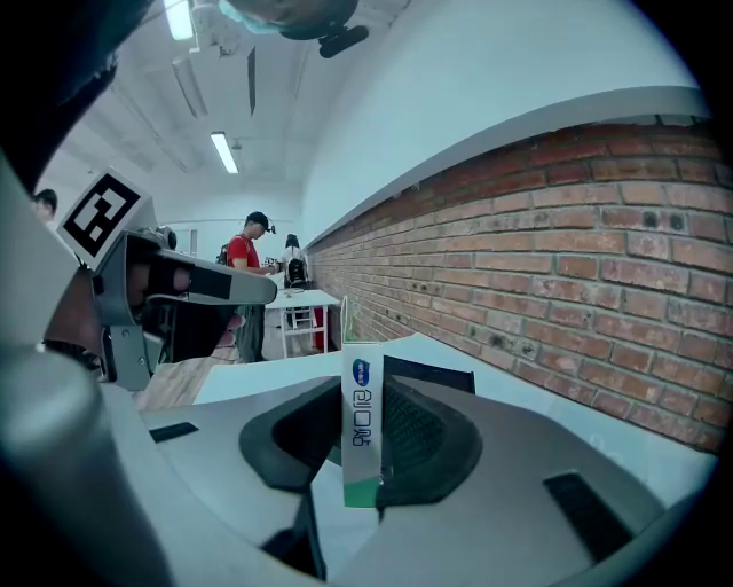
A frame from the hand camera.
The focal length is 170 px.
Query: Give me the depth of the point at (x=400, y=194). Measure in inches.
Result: Approx. 32.2 in
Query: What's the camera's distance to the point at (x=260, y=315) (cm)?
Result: Approx. 144.0 cm
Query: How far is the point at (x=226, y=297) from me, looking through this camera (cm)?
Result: Approx. 10.7 cm
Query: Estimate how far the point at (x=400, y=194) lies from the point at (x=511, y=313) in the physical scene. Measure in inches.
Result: Approx. 29.1 in
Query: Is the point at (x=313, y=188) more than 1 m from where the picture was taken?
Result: Yes
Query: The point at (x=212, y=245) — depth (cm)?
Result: Approx. 292.5 cm
